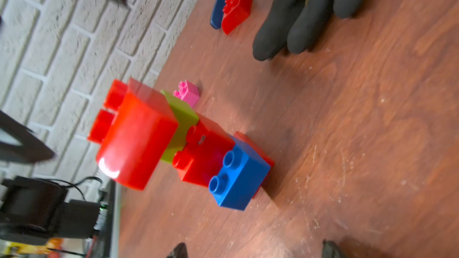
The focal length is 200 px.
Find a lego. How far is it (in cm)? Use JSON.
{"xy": [236, 10], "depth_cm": 24.6}
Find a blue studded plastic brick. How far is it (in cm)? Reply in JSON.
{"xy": [238, 180], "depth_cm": 10.8}
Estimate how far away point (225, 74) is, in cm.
23.6
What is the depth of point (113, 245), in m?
0.313
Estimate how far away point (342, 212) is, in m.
0.096
